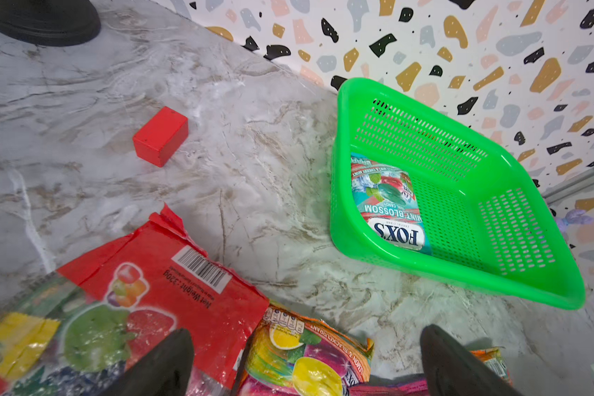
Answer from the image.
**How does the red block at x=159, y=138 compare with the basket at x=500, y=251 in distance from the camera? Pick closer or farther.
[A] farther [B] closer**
[B]

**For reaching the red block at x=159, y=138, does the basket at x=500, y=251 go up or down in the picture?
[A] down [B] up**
[B]

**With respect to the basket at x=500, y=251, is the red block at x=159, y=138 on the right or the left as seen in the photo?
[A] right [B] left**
[B]

